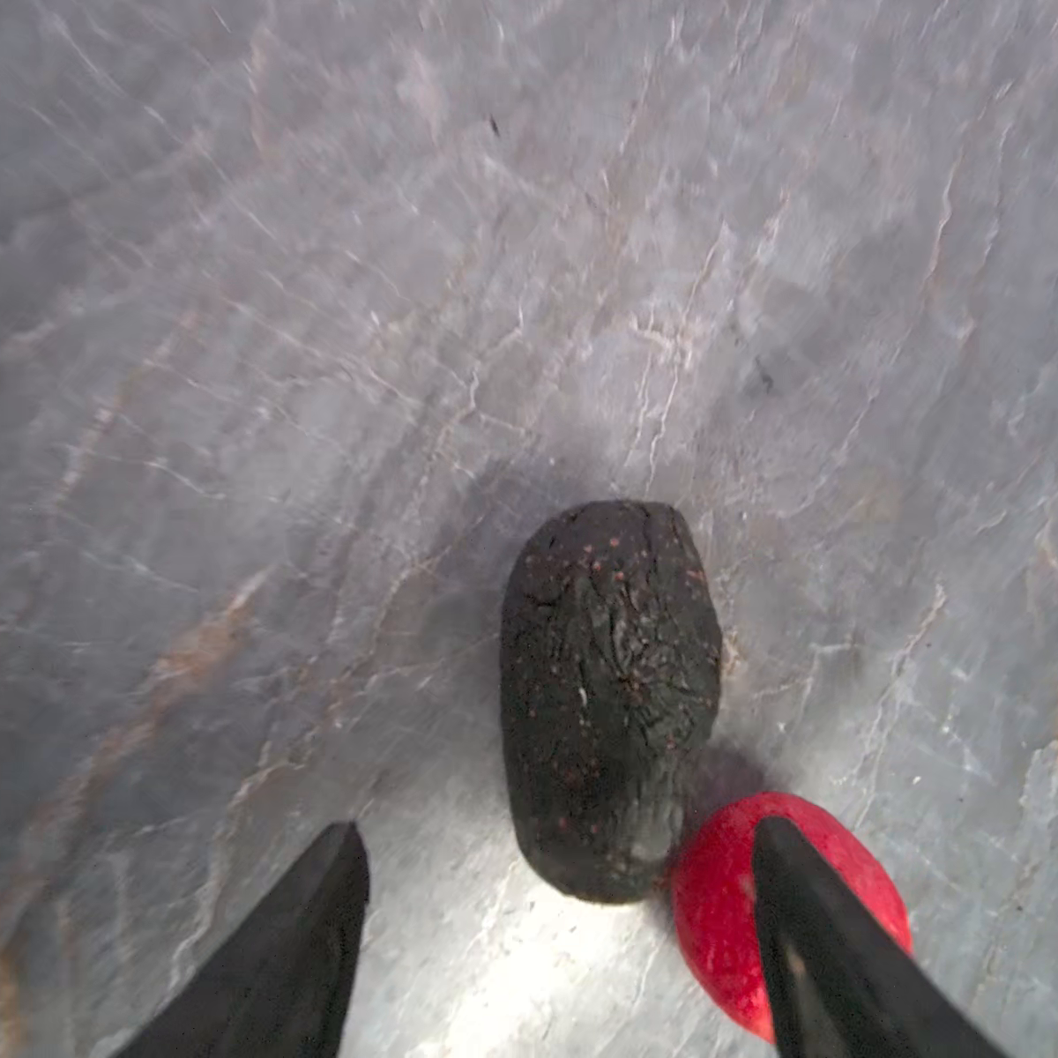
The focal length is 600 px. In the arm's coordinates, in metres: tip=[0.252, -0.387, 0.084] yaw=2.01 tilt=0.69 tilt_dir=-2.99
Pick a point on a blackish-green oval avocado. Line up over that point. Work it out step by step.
Blackish-green oval avocado: at (606, 697)
Going straight down, the gripper lands at: (482, 777)
Error right in the image ≈ 0.019 m
Error up in the image ≈ 0.022 m
Image right, in the arm's axes = (cos(yaw), sin(yaw)) = (cos(2.01), sin(2.01)) = (-0.425, 0.905)
Image up, in the arm's axes = (-sin(yaw), cos(yaw)) = (-0.905, -0.425)
Move = error right × image right + error up × image up = 0.019 × (-0.425, 0.905) + 0.022 × (-0.905, -0.425) = (-0.028, 0.008) m
Goal = tip + move = (0.252, -0.387) + (-0.028, 0.008) = (0.224, -0.379) m
Length of the move = √((-0.028)² + 0.008²) = 0.029 m
Lined up before the move (within 0.02 m)? 0.029 ≥ 0.02, so no
